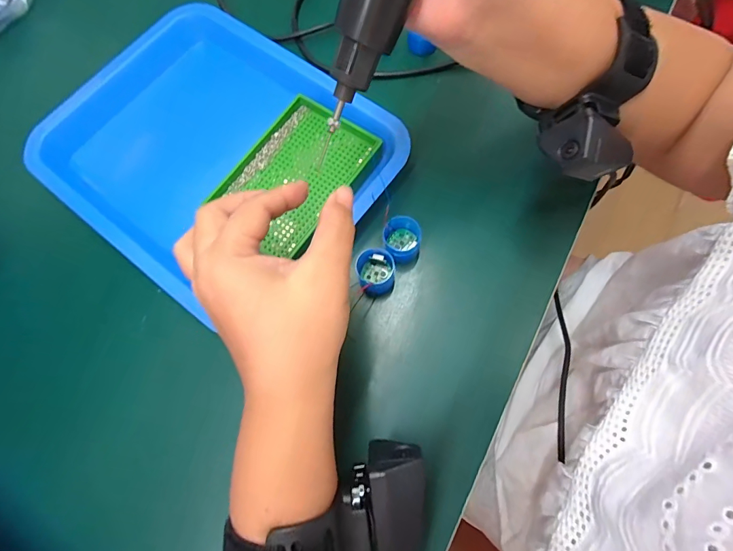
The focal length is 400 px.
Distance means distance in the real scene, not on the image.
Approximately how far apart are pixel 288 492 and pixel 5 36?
22.19 inches

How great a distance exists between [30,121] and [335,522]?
0.530 m

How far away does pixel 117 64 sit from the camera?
37.9 centimetres

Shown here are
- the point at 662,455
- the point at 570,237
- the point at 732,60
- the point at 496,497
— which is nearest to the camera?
the point at 662,455

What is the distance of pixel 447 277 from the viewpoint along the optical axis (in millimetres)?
380

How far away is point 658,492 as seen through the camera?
0.180 m

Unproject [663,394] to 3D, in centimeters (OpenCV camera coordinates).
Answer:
(16.4, 6.6, 21.5)

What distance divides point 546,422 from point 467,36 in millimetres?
300

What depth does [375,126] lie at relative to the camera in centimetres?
33.5

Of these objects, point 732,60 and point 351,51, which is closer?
point 351,51

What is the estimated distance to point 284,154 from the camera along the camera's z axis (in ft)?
1.125

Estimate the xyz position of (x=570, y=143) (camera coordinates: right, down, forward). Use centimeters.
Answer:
(11.8, -7.6, 22.6)

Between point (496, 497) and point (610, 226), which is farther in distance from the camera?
point (610, 226)

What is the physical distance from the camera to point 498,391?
0.368 m

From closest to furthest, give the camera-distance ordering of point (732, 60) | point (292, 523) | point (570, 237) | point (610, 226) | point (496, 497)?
1. point (292, 523)
2. point (732, 60)
3. point (570, 237)
4. point (496, 497)
5. point (610, 226)

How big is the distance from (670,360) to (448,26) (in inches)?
8.48

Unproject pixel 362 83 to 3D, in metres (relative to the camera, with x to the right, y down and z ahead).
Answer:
(-0.002, -0.095, 0.195)

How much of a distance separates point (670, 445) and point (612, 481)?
0.115 ft

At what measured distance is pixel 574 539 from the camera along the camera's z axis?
21.0cm

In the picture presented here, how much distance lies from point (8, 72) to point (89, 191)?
0.231 metres

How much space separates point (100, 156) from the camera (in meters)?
0.367

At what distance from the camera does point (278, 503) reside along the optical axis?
0.589 feet

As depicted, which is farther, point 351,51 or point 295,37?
point 295,37
